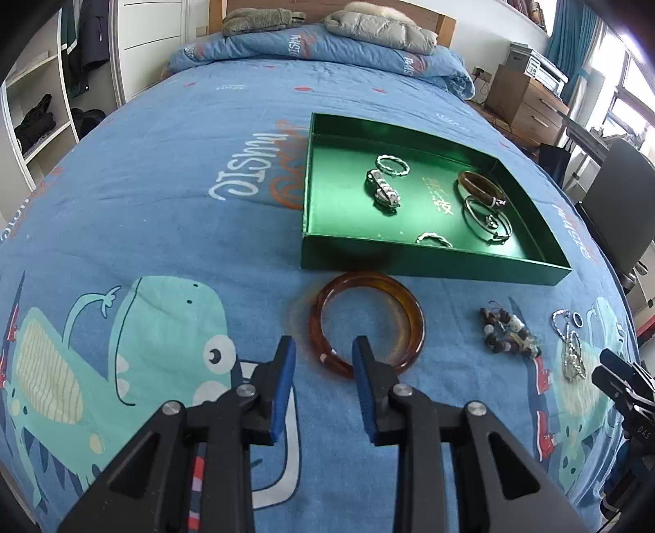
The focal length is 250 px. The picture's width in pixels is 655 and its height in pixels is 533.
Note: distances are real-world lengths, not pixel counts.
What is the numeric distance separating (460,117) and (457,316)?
28.97 inches

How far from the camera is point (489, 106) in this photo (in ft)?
4.07

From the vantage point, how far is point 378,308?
16.9 cm

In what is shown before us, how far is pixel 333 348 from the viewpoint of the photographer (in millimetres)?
151

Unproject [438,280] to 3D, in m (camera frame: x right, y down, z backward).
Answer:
(0.091, 0.004, -0.186)

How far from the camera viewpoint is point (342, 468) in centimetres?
11.3

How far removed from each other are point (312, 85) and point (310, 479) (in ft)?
2.29

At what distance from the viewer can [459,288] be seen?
0.602 ft

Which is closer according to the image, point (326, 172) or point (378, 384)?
point (378, 384)

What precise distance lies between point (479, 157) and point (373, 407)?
391mm

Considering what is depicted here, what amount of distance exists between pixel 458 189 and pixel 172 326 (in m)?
0.33

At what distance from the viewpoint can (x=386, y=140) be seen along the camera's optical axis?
29.7 cm

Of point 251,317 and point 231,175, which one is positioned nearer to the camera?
point 251,317

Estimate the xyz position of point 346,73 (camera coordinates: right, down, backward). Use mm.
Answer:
(80, -713, -672)

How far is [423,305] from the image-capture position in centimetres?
17.3

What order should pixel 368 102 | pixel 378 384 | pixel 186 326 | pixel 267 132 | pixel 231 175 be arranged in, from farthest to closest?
pixel 368 102, pixel 267 132, pixel 231 175, pixel 186 326, pixel 378 384

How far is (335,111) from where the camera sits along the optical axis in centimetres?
37.5
